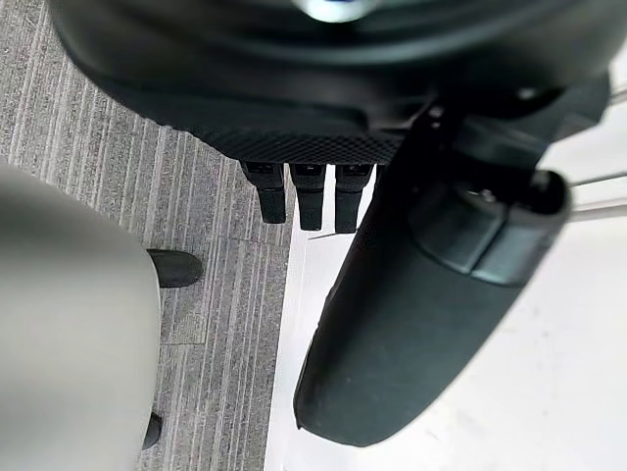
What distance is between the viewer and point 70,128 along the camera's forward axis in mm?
486

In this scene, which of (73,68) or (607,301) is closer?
(607,301)

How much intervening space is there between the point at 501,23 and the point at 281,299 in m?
0.621

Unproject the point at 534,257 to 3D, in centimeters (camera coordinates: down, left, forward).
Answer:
(0.1, -3.0, 4.3)

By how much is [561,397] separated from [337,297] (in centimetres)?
20.0

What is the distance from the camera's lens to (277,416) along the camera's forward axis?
1.901ft

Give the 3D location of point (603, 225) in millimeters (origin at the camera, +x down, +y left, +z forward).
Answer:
(-14, -159, 168)

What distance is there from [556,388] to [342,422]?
0.181 m

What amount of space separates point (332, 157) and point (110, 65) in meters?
0.051

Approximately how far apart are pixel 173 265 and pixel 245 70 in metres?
0.539

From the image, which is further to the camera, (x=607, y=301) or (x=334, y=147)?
(x=607, y=301)

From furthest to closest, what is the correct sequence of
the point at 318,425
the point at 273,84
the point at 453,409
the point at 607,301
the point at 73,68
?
1. the point at 73,68
2. the point at 453,409
3. the point at 607,301
4. the point at 318,425
5. the point at 273,84

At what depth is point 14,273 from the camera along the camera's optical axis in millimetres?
118

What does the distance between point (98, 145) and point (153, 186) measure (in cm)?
10.6

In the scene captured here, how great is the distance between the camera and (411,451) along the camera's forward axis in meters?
0.271

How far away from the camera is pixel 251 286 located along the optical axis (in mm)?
603

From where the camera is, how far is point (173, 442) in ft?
1.742

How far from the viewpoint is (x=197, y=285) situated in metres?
0.558

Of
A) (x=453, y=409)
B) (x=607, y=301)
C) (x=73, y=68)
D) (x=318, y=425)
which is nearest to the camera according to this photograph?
(x=318, y=425)

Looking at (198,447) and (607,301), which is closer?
(607,301)

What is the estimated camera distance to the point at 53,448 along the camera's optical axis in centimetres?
10.3

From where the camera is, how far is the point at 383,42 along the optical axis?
0.039m

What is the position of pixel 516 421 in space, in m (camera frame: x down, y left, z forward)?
(0.116, -0.127, 0.197)
